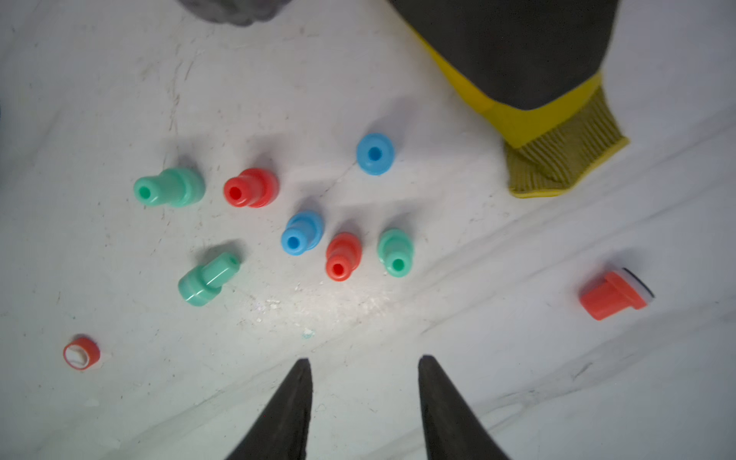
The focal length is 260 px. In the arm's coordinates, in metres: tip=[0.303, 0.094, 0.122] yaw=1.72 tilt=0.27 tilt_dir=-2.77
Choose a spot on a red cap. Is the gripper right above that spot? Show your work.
Red cap: at (251, 190)
Going straight down, the gripper lands at: (374, 263)
Offset right in the picture ≈ -0.076 m
Offset up in the picture ≈ 0.055 m
Picture right, in the arm's axes = (cos(yaw), sin(yaw)) = (cos(1.72), sin(1.72)) = (-0.149, 0.989)
Picture up, in the arm's axes = (-sin(yaw), cos(yaw)) = (-0.989, -0.149)
Move = offset right · picture right + offset up · picture up = -0.076 · (-0.149, 0.989) + 0.055 · (-0.989, -0.149) = (-0.043, -0.083) m
Target = tip + move = (0.303, 0.094) + (-0.043, -0.083) = (0.260, 0.011) m
Length of the move = √((-0.043)² + (-0.083)²) = 0.093 m
Lined up (within 0.02 m)? 0.093 ≥ 0.02, so no
